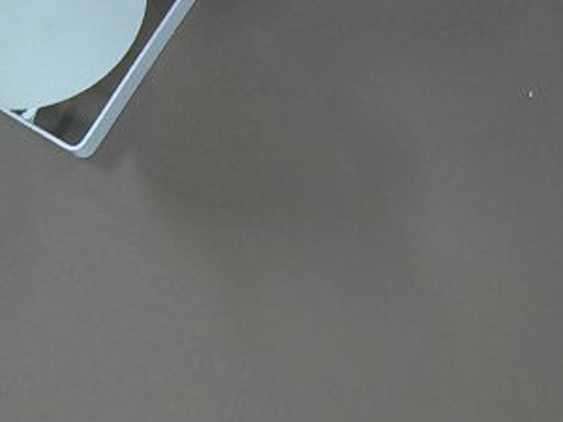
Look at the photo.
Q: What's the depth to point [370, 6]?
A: 37.8cm
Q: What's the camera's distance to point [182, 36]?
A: 38.2cm
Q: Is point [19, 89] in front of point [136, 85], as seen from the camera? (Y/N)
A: Y
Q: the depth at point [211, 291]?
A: 36.4cm
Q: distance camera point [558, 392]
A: 34.7cm
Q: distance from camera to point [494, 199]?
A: 36.1cm
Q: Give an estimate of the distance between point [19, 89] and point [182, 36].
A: 10.9cm
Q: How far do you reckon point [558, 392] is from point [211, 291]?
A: 14.9cm
